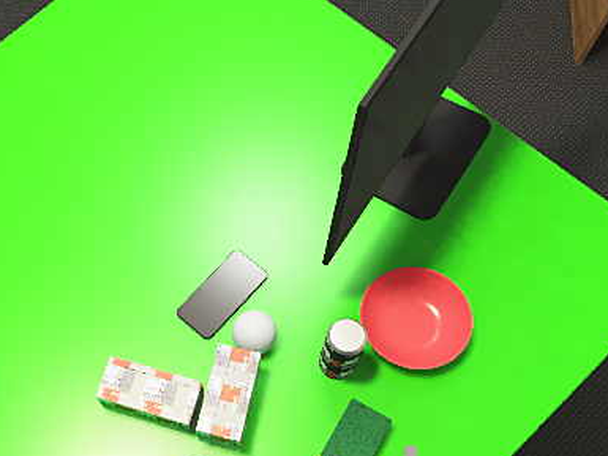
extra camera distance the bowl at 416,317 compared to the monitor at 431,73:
0.19 metres
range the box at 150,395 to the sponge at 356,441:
0.29 metres
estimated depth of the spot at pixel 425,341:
1.22 metres
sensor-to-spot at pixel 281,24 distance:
1.47 metres
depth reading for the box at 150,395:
1.08 metres
